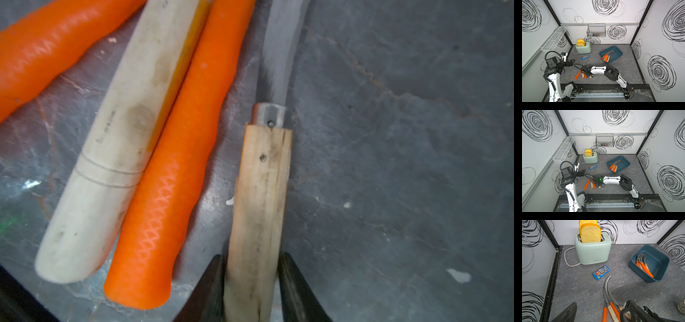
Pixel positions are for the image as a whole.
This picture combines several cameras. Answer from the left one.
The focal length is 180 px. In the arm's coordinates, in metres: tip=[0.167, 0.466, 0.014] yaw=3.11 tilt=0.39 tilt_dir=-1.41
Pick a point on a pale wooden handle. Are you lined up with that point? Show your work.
Pale wooden handle: at (262, 181)
Where the gripper would land: (253, 263)
Error right in the picture ≈ 0.005 m
Error up in the picture ≈ 0.044 m
Picture right, in the arm's axes = (cos(yaw), sin(yaw)) = (cos(3.11), sin(3.11)) = (-1.000, 0.032)
Picture up, in the arm's axes = (-sin(yaw), cos(yaw)) = (-0.032, -1.000)
Move = error right × picture right + error up × picture up = 0.005 × (-1.000, 0.032) + 0.044 × (-0.032, -1.000) = (-0.006, -0.044) m
Goal = tip + move = (0.167, 0.466) + (-0.006, -0.044) = (0.161, 0.422) m
Length of the move = √((-0.006)² + (-0.044)²) = 0.044 m
Lined up (within 0.02 m)? 0.044 ≥ 0.02, so no
